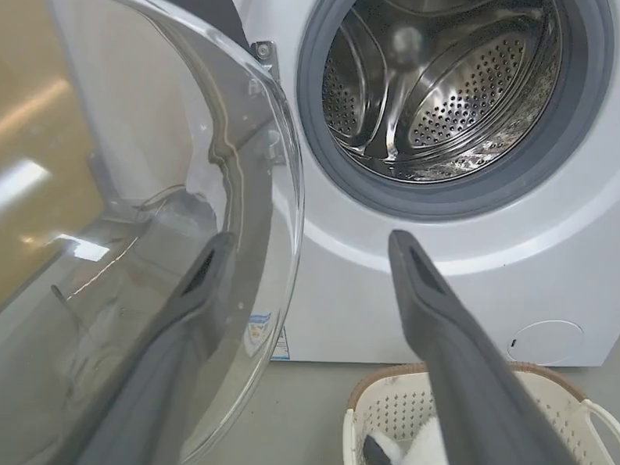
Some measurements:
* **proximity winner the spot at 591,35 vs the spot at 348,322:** spot at 591,35
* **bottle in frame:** no
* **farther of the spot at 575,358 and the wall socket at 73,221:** wall socket not visible
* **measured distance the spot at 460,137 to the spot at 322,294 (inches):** 19.1
